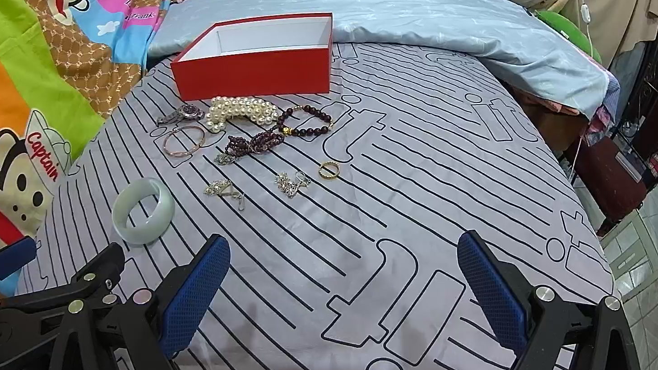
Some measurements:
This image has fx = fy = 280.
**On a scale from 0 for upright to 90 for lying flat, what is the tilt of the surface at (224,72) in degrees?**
1

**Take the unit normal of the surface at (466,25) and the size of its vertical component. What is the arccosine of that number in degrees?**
3

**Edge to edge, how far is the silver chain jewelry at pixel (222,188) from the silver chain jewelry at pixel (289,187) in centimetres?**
3.4

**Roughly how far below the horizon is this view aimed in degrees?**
50

